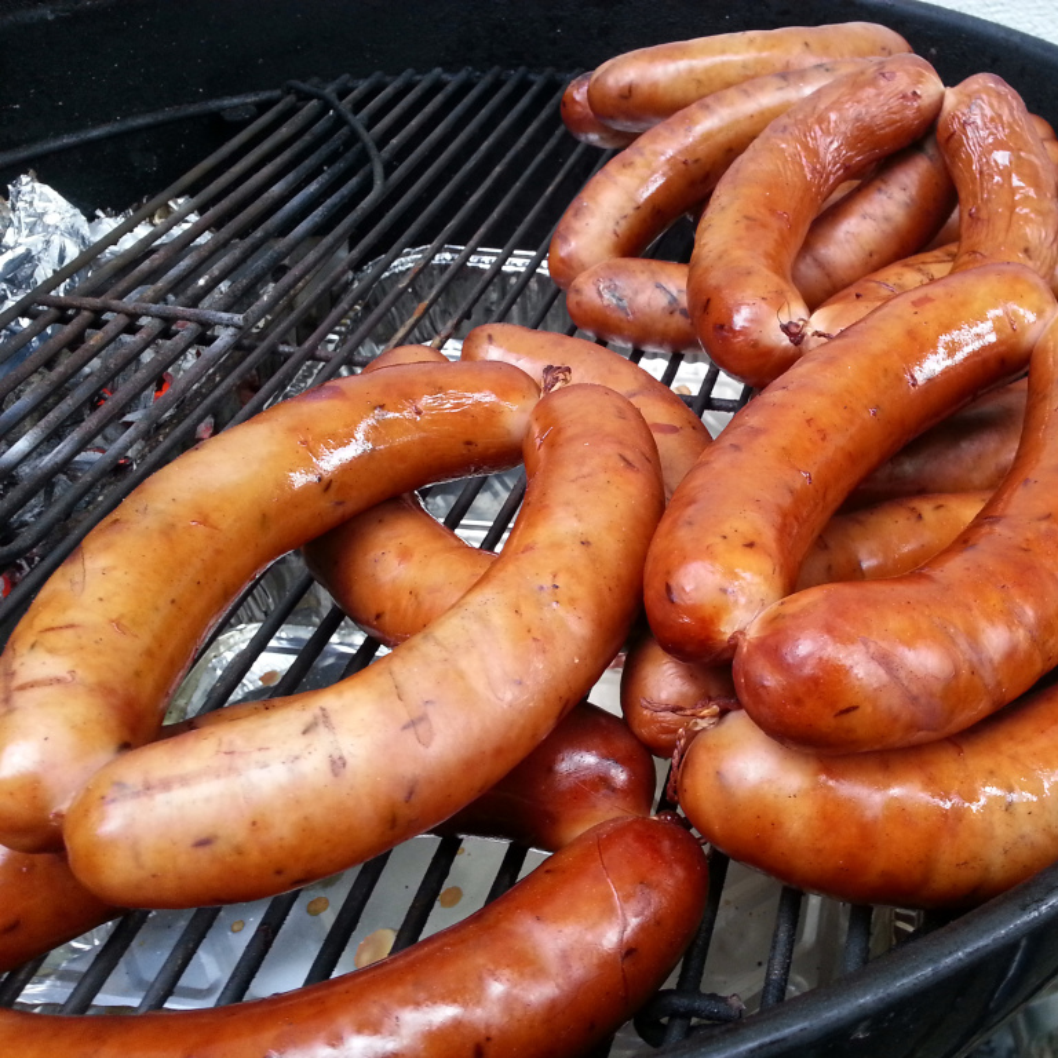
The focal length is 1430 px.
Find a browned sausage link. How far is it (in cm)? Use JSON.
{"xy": [402, 700], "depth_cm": 28.6}
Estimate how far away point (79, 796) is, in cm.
27.5
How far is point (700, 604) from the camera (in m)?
0.293
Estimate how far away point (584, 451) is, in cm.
34.2
